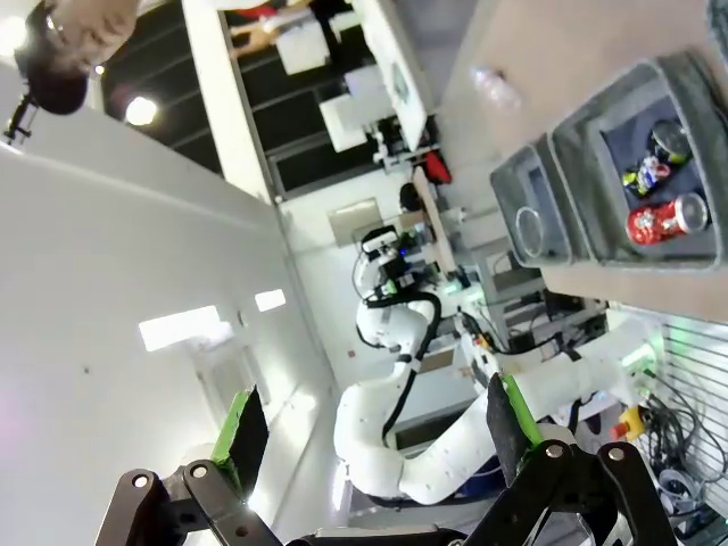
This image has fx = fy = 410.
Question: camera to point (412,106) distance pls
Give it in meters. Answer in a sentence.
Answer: The scene depth at point (412,106) is 1.776 meters.

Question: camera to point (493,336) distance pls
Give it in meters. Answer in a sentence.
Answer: The scene depth at point (493,336) is 2.311 meters.

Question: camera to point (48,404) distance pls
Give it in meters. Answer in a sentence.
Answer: The scene depth at point (48,404) is 1.348 meters.

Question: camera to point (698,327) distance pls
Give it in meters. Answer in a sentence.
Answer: The scene depth at point (698,327) is 0.580 meters.

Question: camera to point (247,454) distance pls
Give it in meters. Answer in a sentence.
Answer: The scene depth at point (247,454) is 0.118 meters.

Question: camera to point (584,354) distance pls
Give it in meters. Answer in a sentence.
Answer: The scene depth at point (584,354) is 0.801 meters.

